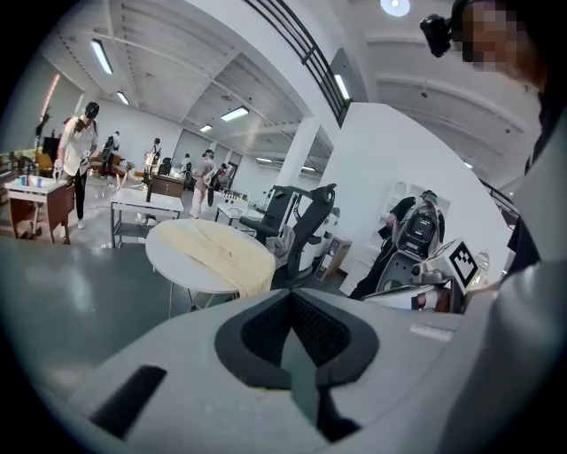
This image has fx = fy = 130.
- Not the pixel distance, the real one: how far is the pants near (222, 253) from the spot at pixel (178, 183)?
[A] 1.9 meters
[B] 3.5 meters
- B
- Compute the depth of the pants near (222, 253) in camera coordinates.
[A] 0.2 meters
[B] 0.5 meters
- B
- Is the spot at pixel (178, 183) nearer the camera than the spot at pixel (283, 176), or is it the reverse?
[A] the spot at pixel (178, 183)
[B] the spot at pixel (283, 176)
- B
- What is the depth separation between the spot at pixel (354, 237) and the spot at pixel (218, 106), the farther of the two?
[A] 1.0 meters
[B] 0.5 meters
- B
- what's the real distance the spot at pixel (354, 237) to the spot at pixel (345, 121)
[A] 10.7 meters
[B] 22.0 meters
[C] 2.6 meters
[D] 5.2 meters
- C
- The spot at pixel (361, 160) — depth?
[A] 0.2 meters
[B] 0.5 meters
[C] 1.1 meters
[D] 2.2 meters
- D
